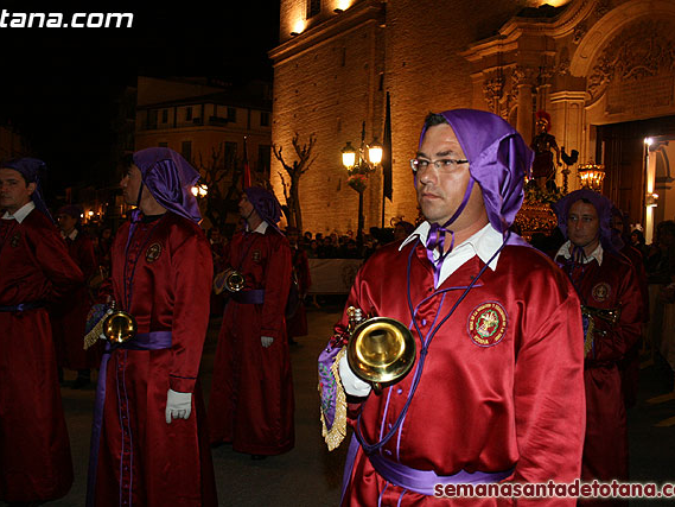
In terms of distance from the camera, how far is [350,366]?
1.99 m

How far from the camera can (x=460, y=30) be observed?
24.8m

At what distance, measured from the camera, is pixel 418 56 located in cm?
2741

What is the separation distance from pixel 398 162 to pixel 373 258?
89.6 ft

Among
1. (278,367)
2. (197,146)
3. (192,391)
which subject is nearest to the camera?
(192,391)

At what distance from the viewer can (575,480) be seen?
201cm

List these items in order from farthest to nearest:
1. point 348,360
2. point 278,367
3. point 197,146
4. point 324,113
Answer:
point 197,146
point 324,113
point 278,367
point 348,360

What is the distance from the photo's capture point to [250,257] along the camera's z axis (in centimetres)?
591

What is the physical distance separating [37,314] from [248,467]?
7.36 ft

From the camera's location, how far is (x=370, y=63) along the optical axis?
3170 centimetres

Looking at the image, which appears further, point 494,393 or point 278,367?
point 278,367

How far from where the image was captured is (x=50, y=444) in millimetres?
4420

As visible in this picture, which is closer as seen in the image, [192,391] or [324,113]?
[192,391]

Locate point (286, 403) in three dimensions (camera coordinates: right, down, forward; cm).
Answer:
(-46, 136, 578)

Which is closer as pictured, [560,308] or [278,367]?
[560,308]

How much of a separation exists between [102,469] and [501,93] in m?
18.7

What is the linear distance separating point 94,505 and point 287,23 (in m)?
40.9

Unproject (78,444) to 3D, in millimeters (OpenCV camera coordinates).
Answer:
(-2417, 1785, 5951)

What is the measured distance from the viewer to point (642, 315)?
417cm

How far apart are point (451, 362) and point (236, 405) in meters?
4.06

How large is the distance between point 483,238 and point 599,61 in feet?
58.0

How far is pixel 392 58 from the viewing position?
29.5 m

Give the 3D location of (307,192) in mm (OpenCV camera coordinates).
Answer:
(-1792, -3665, 38561)
